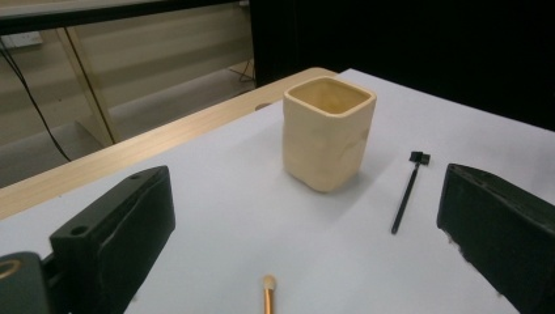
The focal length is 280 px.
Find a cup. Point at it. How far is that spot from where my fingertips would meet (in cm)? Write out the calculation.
Where the fingertips would meet: pixel (302, 175), depth ≈ 11.4 cm
Cup: pixel (326, 151), depth ≈ 29.9 cm
Ahead = object depth − fingertip depth = 29.9 − 11.4 = 18.5 cm
Right of the fingertips ≈ 4.1 cm
Down from the fingertips ≈ -1.4 cm
Straight-line distance = √(ahead² + right² + down²) = √(18.5² + 4.1² + (-1.4)²) = 19.0 cm
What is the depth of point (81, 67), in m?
1.197
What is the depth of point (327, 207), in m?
0.326
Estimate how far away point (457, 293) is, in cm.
24.8
